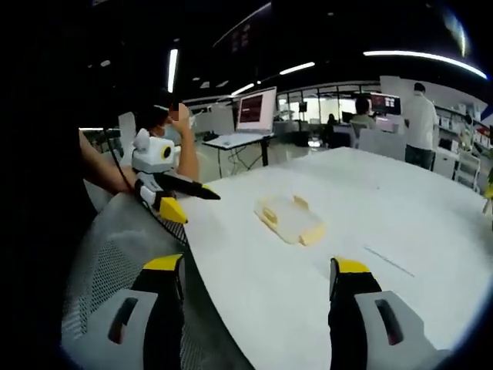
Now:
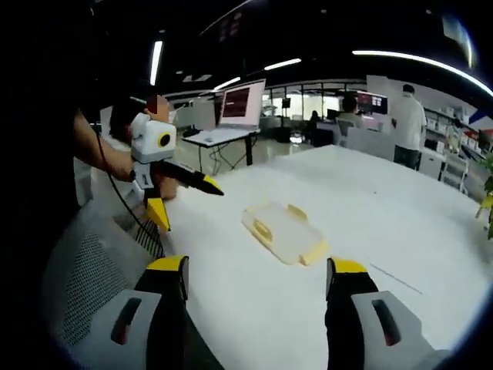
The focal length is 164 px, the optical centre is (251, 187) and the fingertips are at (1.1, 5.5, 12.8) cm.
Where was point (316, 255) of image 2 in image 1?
[315, 236]
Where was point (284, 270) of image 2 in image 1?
[286, 248]
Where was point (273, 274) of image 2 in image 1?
[276, 250]
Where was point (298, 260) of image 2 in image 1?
[298, 241]
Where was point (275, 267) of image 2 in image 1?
[278, 246]
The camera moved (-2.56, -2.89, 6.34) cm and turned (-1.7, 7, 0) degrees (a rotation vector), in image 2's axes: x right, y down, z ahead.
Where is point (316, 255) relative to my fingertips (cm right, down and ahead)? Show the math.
Same point in image 1: (315, 236)
Lens distortion: too large to triangulate
Estimated depth ≈ 25.9 cm
Right of the camera ≈ 11.7 cm
Down from the camera ≈ 12.1 cm
From the fingertips = (right, down, depth) − fingertips = (11.7, 12.1, 25.9) − (1.1, 5.5, 12.8) = (10.6, 6.6, 13.1) cm
Between the fingers? no
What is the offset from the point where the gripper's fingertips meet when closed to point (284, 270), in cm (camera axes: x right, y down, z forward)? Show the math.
Same point in image 1: (286, 248)
Lens distortion: too large to triangulate
Estimated depth ≈ 24.3 cm
Right of the camera ≈ 5.4 cm
Down from the camera ≈ 13.7 cm
From the fingertips = (right, down, depth) − fingertips = (5.4, 13.7, 24.3) − (1.1, 5.5, 12.8) = (4.3, 8.2, 11.5) cm
Between the fingers? no
